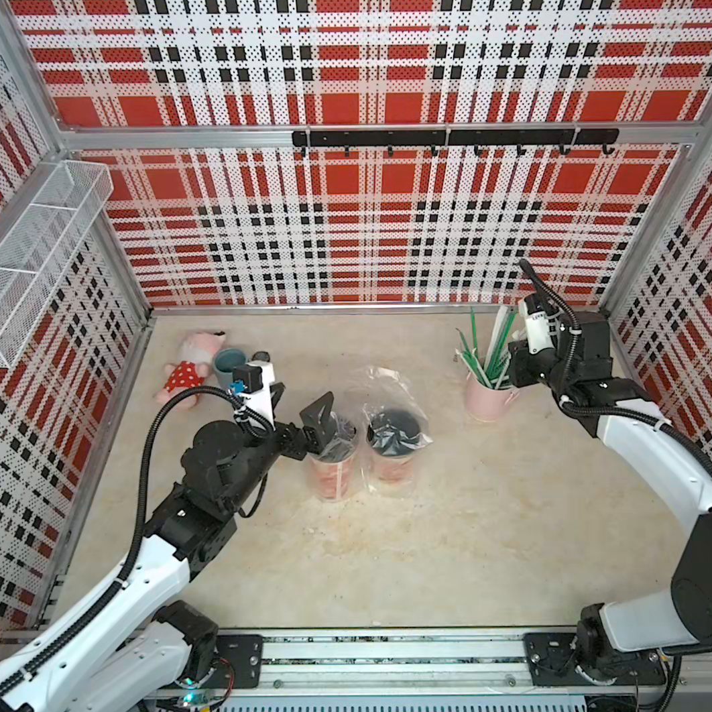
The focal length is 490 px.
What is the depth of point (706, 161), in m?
0.93
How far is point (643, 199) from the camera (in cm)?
103.6
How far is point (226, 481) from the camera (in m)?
0.57
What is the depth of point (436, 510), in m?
0.91
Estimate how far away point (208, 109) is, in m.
0.89
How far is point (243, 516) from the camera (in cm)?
67.1
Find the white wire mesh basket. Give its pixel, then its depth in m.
(21, 265), 0.775 m
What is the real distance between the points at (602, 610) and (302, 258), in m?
0.90
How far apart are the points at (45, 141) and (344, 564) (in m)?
0.93
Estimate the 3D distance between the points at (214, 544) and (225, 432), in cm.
12.6
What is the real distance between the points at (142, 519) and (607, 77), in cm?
99.4
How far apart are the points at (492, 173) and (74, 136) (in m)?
0.80
